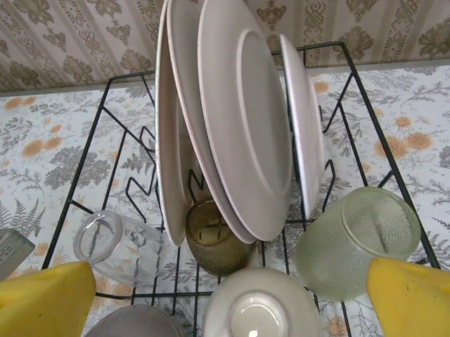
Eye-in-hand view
<question>If the box drawn around the amber cup at (214, 243) is expanded until it covers the pale green tumbler at (355, 243) too, which vertical edge of the box stays where it was, the right or left one?</question>
<answer>Left</answer>
<question>Facing the camera, which way do I nudge the pale green tumbler at (355, 243) so it gets nearer the amber cup at (214, 243), my left or right?</question>
<answer>Right</answer>
